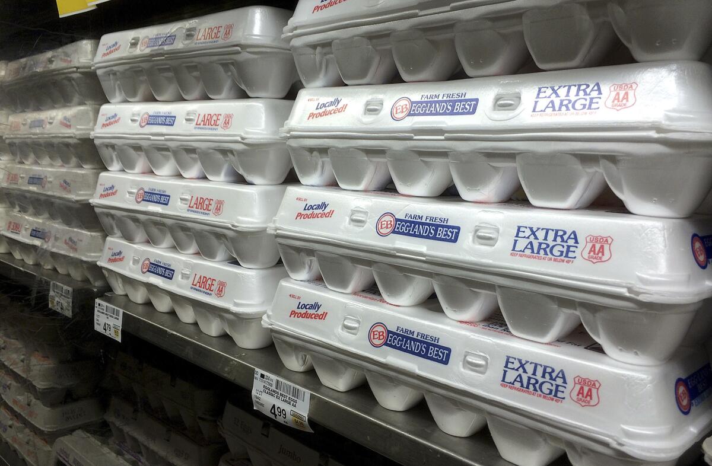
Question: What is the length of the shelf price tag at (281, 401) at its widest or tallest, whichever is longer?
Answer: ~8.3 cm

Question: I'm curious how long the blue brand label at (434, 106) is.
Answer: ~8.4 cm

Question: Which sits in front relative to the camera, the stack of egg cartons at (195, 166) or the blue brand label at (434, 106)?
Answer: The blue brand label

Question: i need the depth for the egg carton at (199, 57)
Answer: ~100.0 cm

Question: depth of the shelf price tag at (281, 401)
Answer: ~87.0 cm

